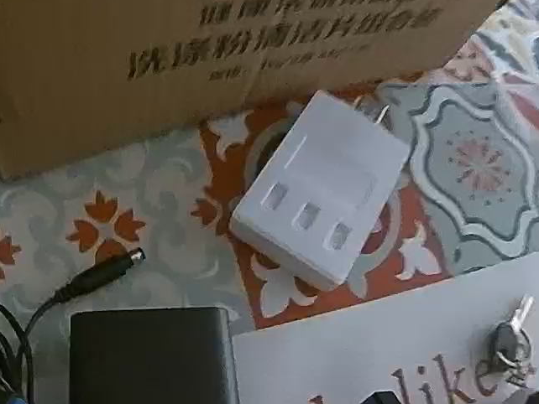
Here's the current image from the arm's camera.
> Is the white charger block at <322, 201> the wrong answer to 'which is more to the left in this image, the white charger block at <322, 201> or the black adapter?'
yes
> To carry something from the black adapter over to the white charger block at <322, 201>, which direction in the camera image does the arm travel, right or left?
right
